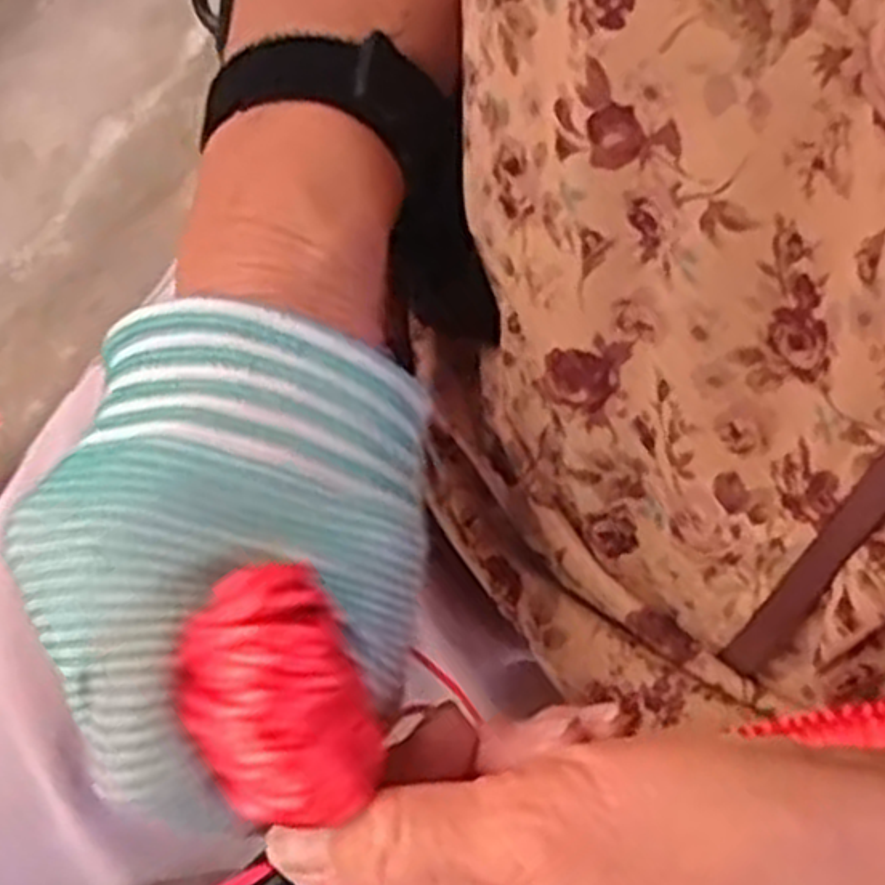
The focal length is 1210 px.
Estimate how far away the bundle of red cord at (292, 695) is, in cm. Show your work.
Edges: (282, 561), (284, 827)
True span ~ 5.1 cm
Apparent span = sqrt((284 - 282)**2 + (827 - 561)**2) = 266 px
Distance from the camera = focal length * true span / apparent span = 1210 * 5.1 / 266 = 23.2 cm
